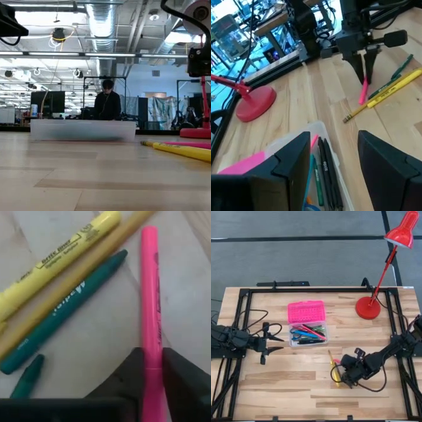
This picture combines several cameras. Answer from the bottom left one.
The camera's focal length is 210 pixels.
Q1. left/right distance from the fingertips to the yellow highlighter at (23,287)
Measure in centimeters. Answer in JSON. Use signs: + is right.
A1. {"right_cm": -6.2}

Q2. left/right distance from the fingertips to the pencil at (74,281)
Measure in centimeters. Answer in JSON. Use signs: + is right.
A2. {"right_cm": -3.9}

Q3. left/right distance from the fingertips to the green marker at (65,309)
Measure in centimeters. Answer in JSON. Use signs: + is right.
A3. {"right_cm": -4.3}

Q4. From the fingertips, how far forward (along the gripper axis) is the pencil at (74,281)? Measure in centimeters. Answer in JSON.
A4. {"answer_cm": 0.8}

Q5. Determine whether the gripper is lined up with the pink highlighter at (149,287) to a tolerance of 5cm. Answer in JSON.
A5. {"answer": true}

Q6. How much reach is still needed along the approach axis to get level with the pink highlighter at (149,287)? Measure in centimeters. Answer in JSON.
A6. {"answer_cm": 0.6}

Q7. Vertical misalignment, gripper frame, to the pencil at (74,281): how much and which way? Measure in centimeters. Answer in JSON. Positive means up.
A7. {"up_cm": 3.8}

